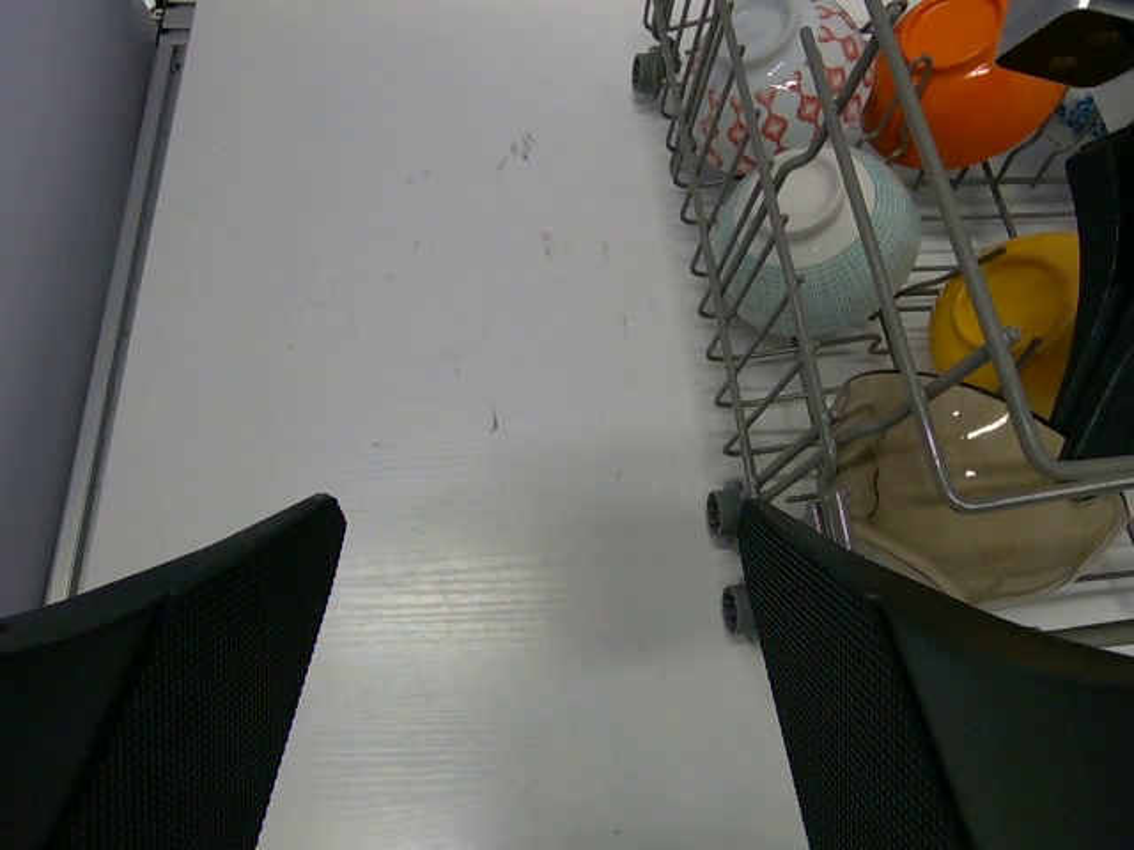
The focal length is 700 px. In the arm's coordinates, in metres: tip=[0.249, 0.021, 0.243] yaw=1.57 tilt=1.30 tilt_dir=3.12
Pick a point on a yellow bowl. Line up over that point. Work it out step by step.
Yellow bowl: at (1033, 278)
Where the gripper would land: (522, 644)
Error right in the picture ≈ 0.244 m
Error up in the picture ≈ 0.164 m
Picture right, in the arm's axes = (cos(yaw), sin(yaw)) = (cos(1.57), sin(1.57)) = (0.001, 1.000)
Picture up, in the arm's axes = (-sin(yaw), cos(yaw)) = (-1.000, 0.001)
Move = error right * picture right + error up * picture up = 0.244 * (0.001, 1.000) + 0.164 * (-1.000, 0.001) = (-0.164, 0.244) m
New position = tip + move = (0.249, 0.021) + (-0.164, 0.244) = (0.085, 0.265) m
Distance to move = sqrt((-0.164)^2 + 0.244^2) = 0.294 m
Lined up before the move (within 0.02 m)? 0.294 >= 0.02, so no
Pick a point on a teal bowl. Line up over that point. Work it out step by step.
Teal bowl: at (840, 296)
Where the gripper would land: (522, 644)
Error right in the picture ≈ 0.157 m
Error up in the picture ≈ 0.165 m
Picture right, in the arm's axes = (cos(yaw), sin(yaw)) = (cos(1.57), sin(1.57)) = (0.001, 1.000)
Picture up, in the arm's axes = (-sin(yaw), cos(yaw)) = (-1.000, 0.001)
Move = error right * picture right + error up * picture up = 0.157 * (0.001, 1.000) + 0.165 * (-1.000, 0.001) = (-0.165, 0.157) m
New position = tip + move = (0.249, 0.021) + (-0.165, 0.157) = (0.084, 0.178) m
Distance to move = sqrt((-0.165)^2 + 0.157^2) = 0.228 m
Lined up before the move (within 0.02 m)? 0.228 >= 0.02, so no
